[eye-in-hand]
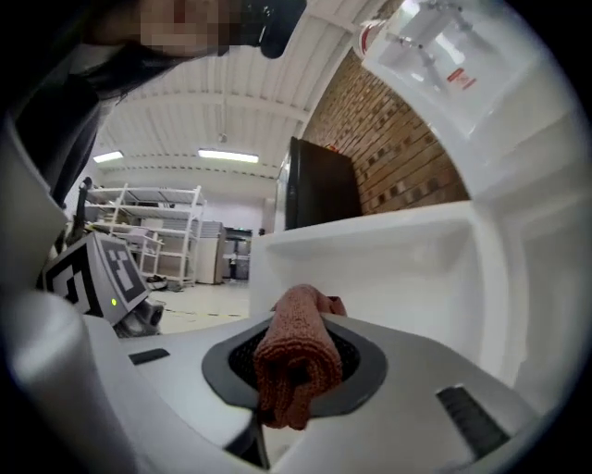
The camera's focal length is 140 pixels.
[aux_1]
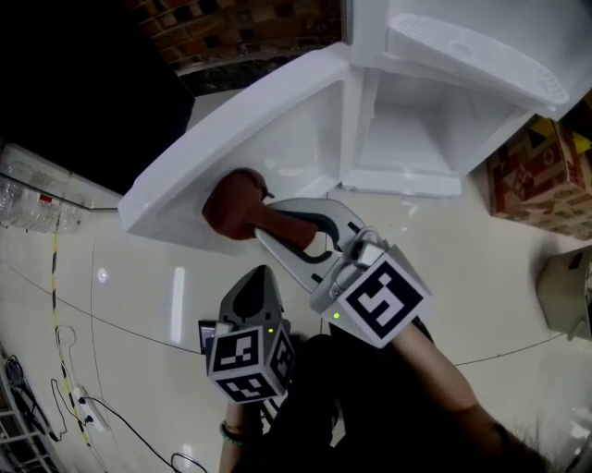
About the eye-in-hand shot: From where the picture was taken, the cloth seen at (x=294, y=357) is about 0.05 m away.
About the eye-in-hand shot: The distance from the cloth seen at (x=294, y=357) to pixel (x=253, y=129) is 3.49 m.
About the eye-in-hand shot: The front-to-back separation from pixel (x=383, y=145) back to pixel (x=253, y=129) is 1.88 m.
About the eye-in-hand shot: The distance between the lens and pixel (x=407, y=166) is 0.47 m.
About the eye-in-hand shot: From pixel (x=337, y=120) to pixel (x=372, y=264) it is 1.54 m.
